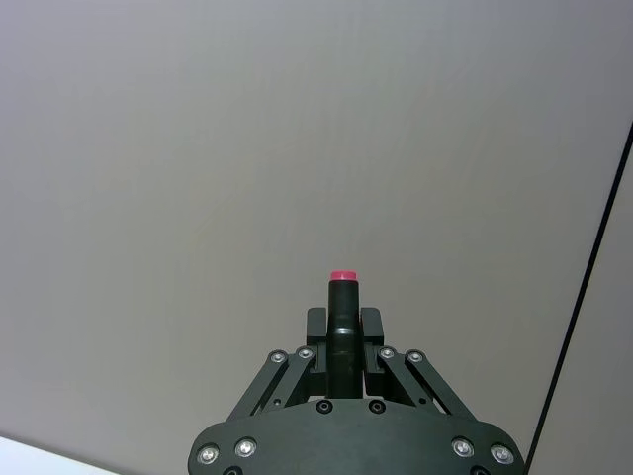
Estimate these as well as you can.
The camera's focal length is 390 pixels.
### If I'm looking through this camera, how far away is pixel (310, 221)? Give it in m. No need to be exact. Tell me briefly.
Its depth is about 0.30 m.

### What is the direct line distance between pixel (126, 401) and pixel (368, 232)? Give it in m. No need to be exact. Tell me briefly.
Estimated: 0.29 m.

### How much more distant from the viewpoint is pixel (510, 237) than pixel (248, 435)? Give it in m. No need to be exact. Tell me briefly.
Just about 0.16 m.

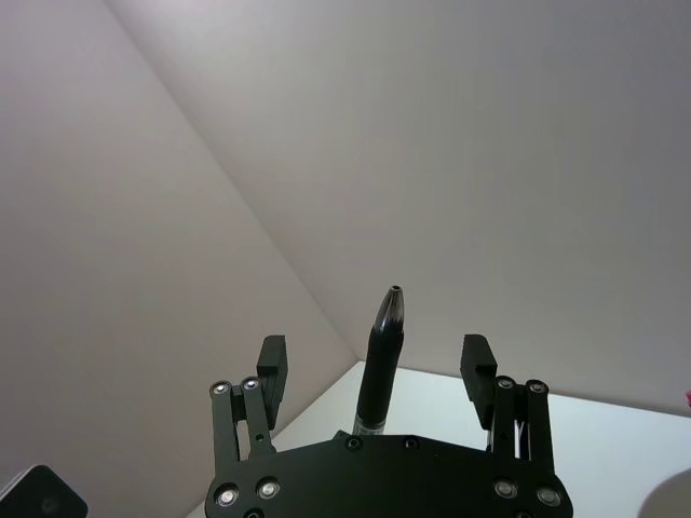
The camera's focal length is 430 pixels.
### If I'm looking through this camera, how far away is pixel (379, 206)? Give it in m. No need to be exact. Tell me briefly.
Its depth is about 0.55 m.

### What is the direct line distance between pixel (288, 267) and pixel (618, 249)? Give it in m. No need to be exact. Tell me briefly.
Estimated: 0.69 m.

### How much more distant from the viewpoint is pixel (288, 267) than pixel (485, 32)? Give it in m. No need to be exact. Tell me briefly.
Just about 0.62 m.

